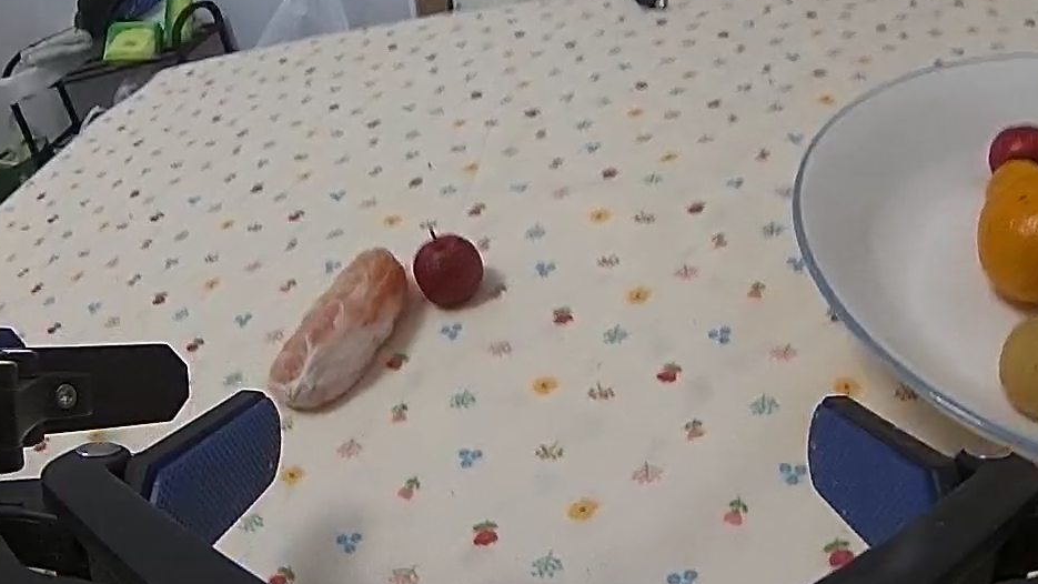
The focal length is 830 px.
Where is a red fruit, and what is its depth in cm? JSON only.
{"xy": [445, 267], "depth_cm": 27.8}
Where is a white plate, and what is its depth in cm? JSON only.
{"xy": [889, 187], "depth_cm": 25.8}
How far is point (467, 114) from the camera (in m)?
0.42
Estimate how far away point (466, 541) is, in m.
0.20
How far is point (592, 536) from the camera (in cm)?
19.3
